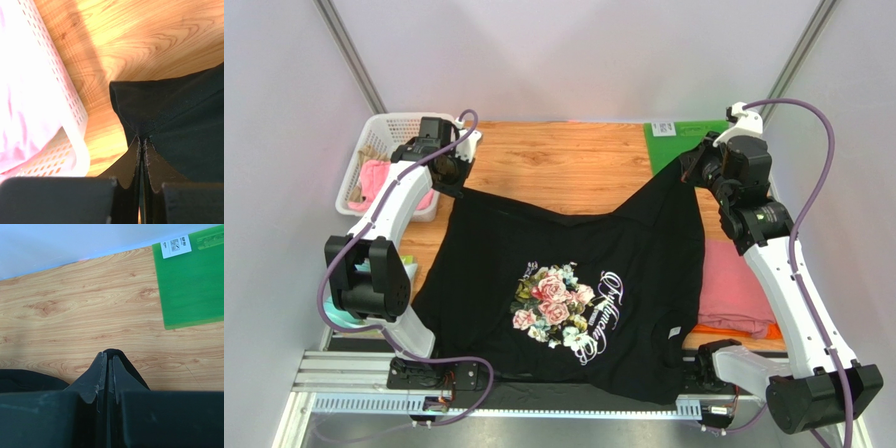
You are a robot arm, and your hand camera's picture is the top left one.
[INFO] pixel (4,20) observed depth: 254 millimeters
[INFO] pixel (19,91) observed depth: 274 millimeters
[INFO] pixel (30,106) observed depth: 275 millimeters
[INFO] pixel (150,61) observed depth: 262 millimeters
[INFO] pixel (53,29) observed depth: 284 millimeters
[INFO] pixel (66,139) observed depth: 284 millimeters
